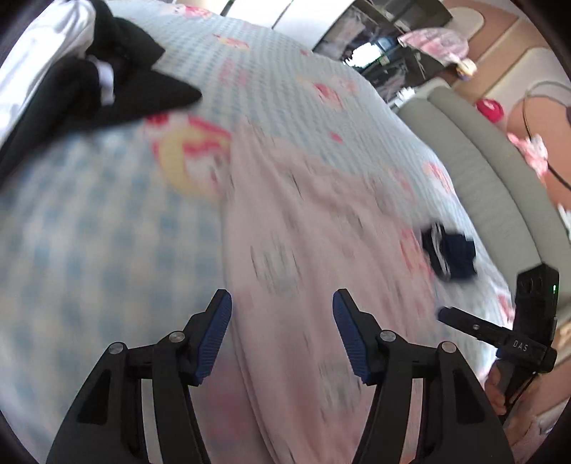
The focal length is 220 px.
Operator: For this image, determine the depth of the spot at pixel <217, 211>. Use millimetres. Reply in plain English.
Robot: That's 162 mm.
Operator: What depth would a depth sensor at the camera report for the spot at pixel <335, 235>? Use millimetres. Reply in plain English.
Robot: Depth: 214 mm.
Operator: Length of the straight line joining the spot at pixel <335, 235> and the spot at pixel <217, 211>? Use millimetres. Reply in plain English.
Robot: About 116 mm.
Operator: Distance from the spot at pixel <156, 198> to the spot at pixel <217, 338>? Use millimetres. Reply in plain English.
Robot: I'd say 110 mm.
Operator: Find the distance between the spot at pixel <106, 136> and the camera. Use millimetres. Reply in plain English.
Robot: Around 141 mm.
